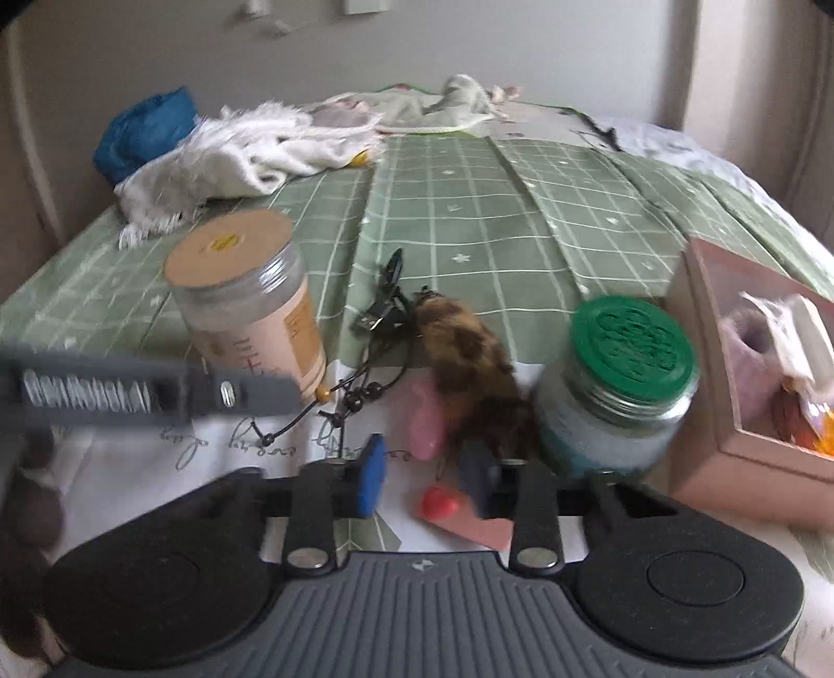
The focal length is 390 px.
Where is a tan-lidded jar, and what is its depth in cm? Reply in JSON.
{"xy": [235, 276], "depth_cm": 15.3}
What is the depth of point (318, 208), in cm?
39.3
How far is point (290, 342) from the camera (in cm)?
19.4
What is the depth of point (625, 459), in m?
0.15
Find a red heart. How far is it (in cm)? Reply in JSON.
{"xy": [438, 505], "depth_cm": 17.3}
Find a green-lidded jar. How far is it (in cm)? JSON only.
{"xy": [612, 403], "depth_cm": 14.3}
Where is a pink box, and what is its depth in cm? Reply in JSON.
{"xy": [722, 464], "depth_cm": 13.8}
